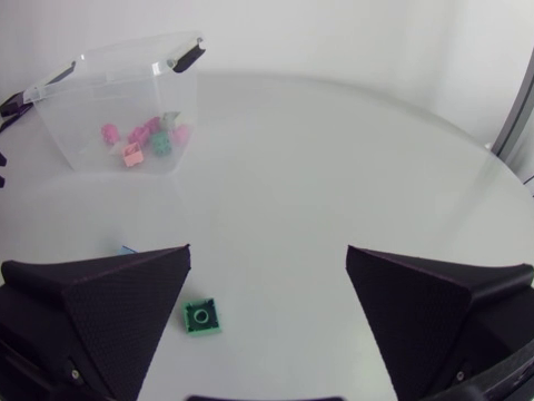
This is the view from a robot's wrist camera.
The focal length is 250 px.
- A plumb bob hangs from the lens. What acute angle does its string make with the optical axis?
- 41°
